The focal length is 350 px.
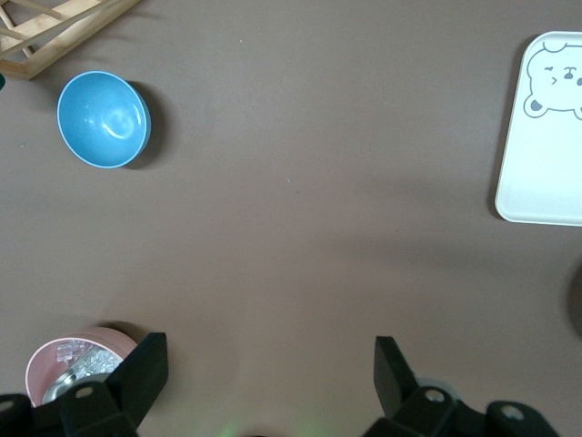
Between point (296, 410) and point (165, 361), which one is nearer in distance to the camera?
point (165, 361)

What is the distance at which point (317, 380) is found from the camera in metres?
0.633

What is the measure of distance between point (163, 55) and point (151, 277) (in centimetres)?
35.7

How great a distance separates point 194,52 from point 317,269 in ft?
1.256

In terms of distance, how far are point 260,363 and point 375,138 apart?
1.422 feet

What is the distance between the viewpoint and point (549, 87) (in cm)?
49.5

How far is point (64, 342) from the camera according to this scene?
590 millimetres

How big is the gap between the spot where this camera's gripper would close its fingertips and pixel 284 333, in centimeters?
47.1

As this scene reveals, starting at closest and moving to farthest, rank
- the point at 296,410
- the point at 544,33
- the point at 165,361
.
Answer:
1. the point at 165,361
2. the point at 544,33
3. the point at 296,410

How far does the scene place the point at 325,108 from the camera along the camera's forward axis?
0.524 metres

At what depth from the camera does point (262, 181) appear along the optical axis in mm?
556

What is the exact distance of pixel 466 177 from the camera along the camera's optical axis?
533mm

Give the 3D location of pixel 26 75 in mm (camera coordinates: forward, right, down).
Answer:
(522, -398, -220)

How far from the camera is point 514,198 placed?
53.3cm

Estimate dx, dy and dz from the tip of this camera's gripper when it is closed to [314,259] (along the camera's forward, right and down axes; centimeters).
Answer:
(41.6, 4.4, -0.2)

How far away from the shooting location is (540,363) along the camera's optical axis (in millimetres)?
596

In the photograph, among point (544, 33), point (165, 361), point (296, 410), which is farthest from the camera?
point (296, 410)

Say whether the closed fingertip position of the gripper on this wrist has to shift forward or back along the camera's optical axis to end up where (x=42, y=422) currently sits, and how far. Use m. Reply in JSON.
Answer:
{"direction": "back", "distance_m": 0.065}

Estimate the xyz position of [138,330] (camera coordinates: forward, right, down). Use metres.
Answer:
(0.634, -0.280, 0.194)

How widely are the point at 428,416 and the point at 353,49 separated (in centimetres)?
50.7

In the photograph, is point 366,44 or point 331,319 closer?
point 366,44

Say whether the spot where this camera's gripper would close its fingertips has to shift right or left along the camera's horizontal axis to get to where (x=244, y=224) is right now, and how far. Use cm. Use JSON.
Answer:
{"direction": "left", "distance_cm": 7.0}

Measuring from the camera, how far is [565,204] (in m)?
0.531

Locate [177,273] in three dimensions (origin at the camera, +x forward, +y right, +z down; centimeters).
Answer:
(60.3, -19.8, 8.7)

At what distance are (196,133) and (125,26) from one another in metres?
0.182

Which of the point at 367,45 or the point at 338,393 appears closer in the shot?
the point at 367,45

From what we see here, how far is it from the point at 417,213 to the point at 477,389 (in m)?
0.340
